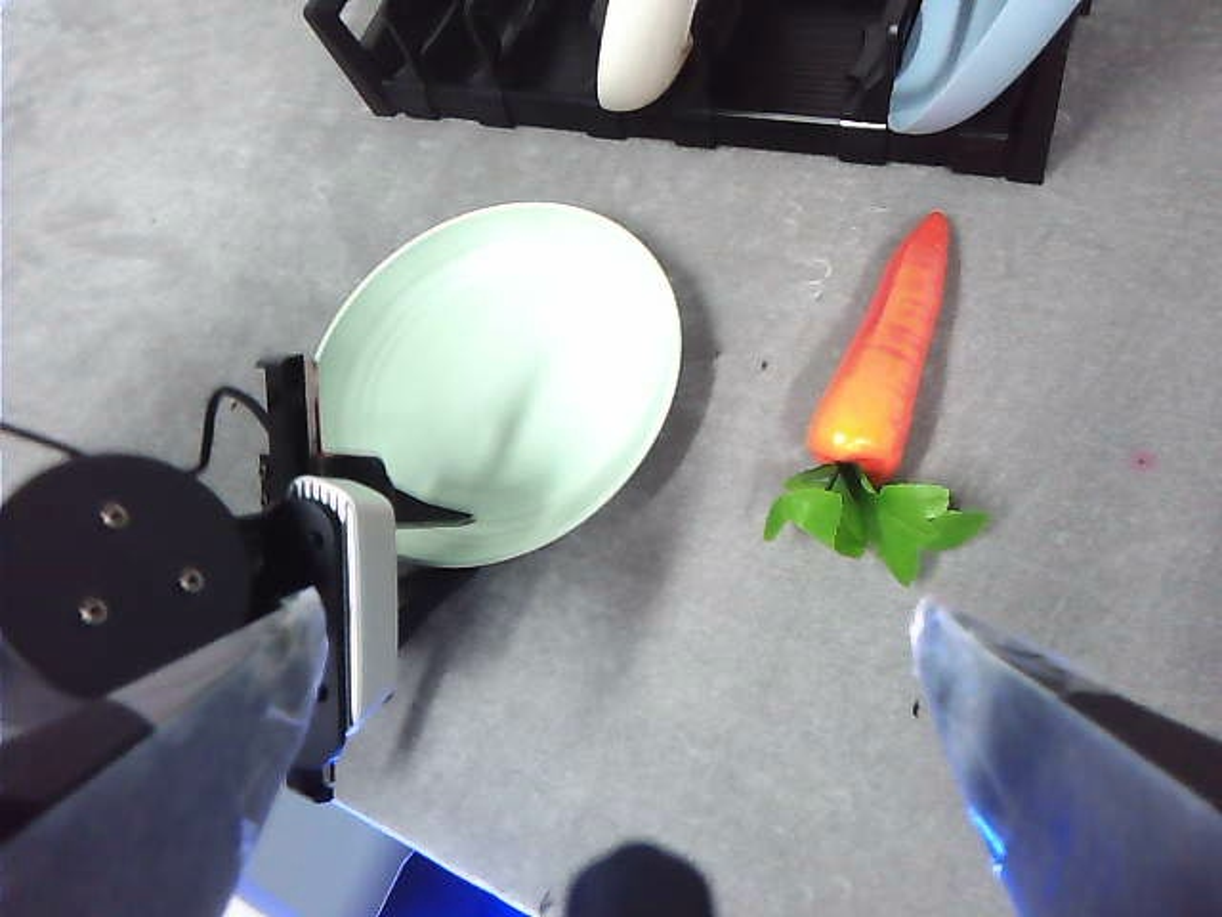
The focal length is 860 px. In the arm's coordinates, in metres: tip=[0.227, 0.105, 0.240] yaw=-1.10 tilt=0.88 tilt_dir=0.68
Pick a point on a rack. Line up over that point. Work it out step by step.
Rack: pixel (764, 88)
Where the gripper would land: (769, 797)
Gap right in the image ≈ 0.026 m
Gap up in the image ≈ 0.353 m
Image right, in the arm's axes = (cos(yaw), sin(yaw)) = (cos(-1.10), sin(-1.10)) = (0.454, -0.891)
Image up, in the arm's axes = (-sin(yaw), cos(yaw)) = (0.891, 0.454)
Move = gap right × image right + gap up × image up = 0.026 × (0.454, -0.891) + 0.353 × (0.891, 0.454) = (0.326, 0.137) m
New position = tip + move = (0.227, 0.105) + (0.326, 0.137) = (0.553, 0.242) m
Length of the move = √(0.326² + 0.137²) = 0.354 m
Lined up before the move (within 0.02 m)? 0.354 ≥ 0.02, so no
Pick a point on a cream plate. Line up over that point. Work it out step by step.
Cream plate: pixel (506, 363)
Where the gripper would land: (769, 797)
Gap right in the image ≈ -0.121 m
Gap up in the image ≈ 0.214 m
Image right, in the arm's axes = (cos(yaw), sin(yaw)) = (cos(-1.10), sin(-1.10)) = (0.454, -0.891)
Image up, in the arm's axes = (-sin(yaw), cos(yaw)) = (0.891, 0.454)
Move = gap right × image right + gap up × image up = -0.121 × (0.454, -0.891) + 0.214 × (0.891, 0.454) = (0.136, 0.205) m
New position = tip + move = (0.227, 0.105) + (0.136, 0.205) = (0.363, 0.310) m
Length of the move = √(0.136² + 0.205²) = 0.246 m
Lined up before the move (within 0.02 m)? 0.246 ≥ 0.02, so no
